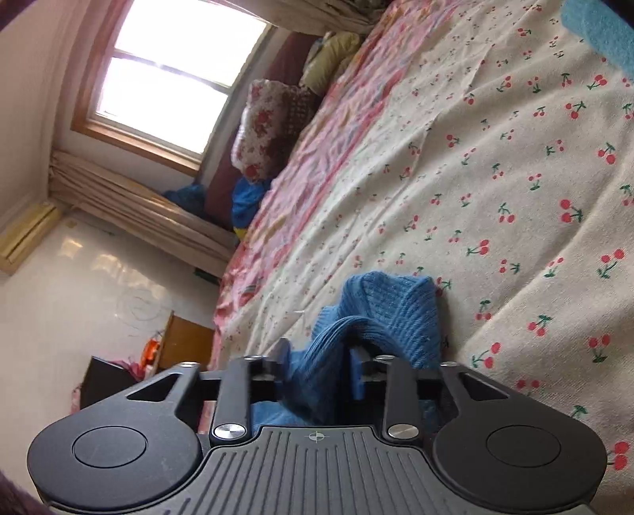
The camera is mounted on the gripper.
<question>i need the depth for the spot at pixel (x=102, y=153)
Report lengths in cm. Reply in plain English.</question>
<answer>Seen from the camera, the spot at pixel (x=102, y=153) lies at a depth of 193.4 centimetres.</answer>
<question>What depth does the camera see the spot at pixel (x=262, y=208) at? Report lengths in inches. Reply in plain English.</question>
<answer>Measured from the camera, the spot at pixel (x=262, y=208) is 41.9 inches away.</answer>
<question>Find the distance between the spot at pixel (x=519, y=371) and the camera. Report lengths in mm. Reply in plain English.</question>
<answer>The spot at pixel (x=519, y=371) lies at roughly 109 millimetres from the camera.</answer>
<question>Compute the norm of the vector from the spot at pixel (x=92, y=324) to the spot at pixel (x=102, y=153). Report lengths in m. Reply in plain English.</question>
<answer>The direct distance between the spot at pixel (x=92, y=324) and the spot at pixel (x=102, y=153) works out to 1.486 metres.</answer>
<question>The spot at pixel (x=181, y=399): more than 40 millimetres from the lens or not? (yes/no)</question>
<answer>yes</answer>
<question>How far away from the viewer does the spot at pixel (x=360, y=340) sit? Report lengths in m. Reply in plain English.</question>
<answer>From the viewpoint of this photo, the spot at pixel (x=360, y=340) is 0.127 metres away.</answer>
